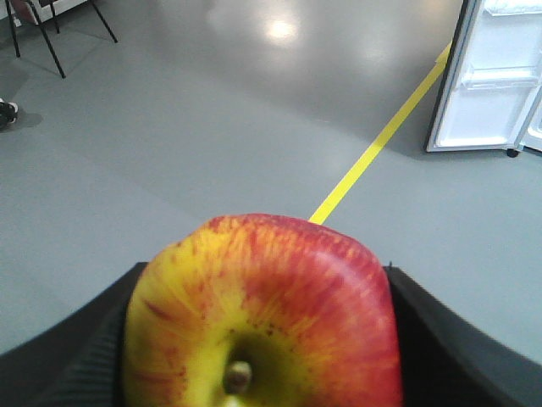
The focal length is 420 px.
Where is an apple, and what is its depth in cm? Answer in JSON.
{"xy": [266, 309], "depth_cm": 9.1}
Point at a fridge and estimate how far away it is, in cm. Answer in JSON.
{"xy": [488, 108], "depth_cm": 163.7}
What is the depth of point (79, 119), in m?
2.24
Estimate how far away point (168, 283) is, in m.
0.09
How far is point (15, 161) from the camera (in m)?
2.03
